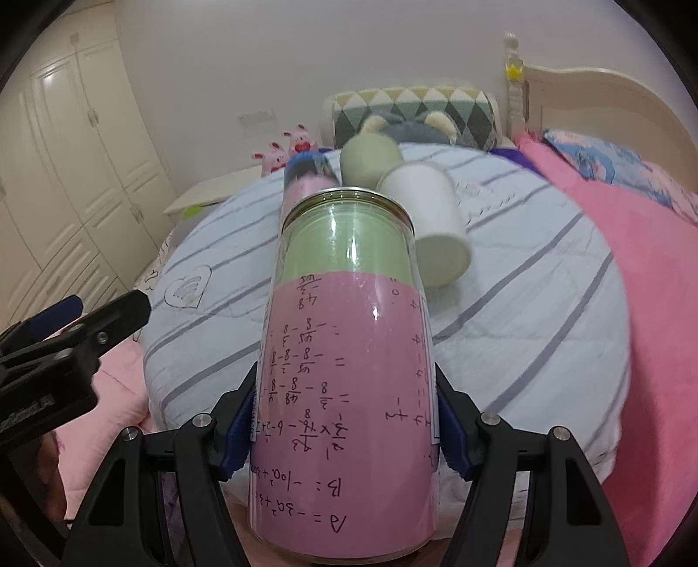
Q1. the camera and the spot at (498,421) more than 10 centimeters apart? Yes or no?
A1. no

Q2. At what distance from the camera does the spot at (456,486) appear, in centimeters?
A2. approximately 9.8 centimeters

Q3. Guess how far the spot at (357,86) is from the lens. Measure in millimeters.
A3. approximately 930 millimeters

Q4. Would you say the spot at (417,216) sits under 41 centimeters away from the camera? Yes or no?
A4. yes

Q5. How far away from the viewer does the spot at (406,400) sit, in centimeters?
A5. approximately 7.5 centimeters

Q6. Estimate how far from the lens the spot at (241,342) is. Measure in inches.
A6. approximately 7.3 inches

